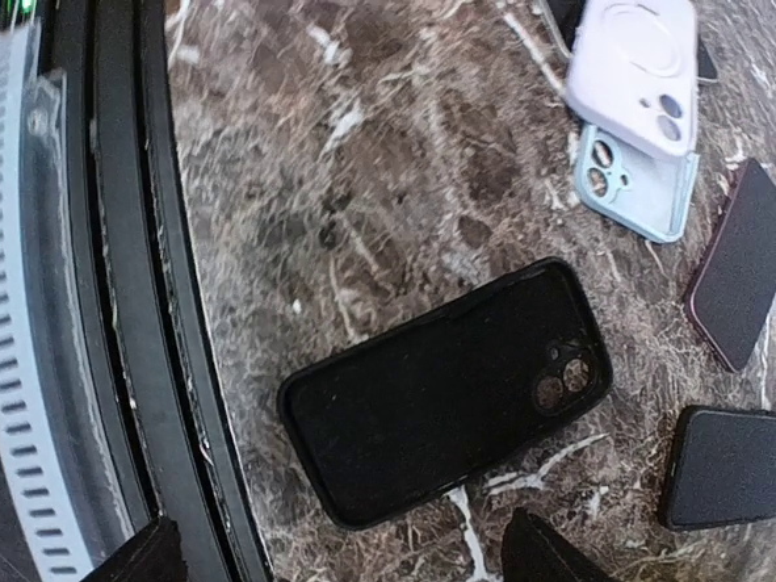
Q: Are my fingertips within 20 inches of the light blue phone case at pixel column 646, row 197? (Y/N)
A: Y
